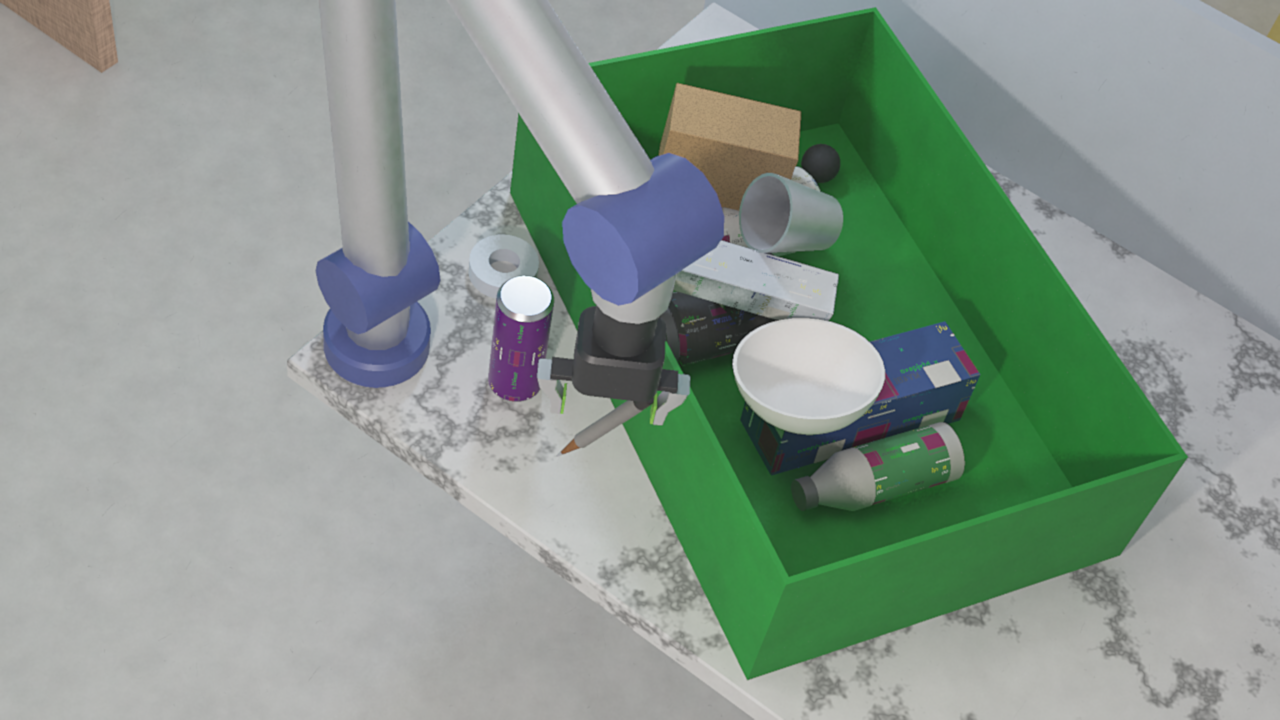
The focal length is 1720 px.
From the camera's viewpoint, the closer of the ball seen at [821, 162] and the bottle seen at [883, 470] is the bottle.
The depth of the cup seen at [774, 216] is 167 cm.
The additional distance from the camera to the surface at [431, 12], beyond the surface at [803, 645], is 145 cm.
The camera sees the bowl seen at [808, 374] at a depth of 162 cm.
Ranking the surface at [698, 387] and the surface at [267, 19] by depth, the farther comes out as the surface at [267, 19].
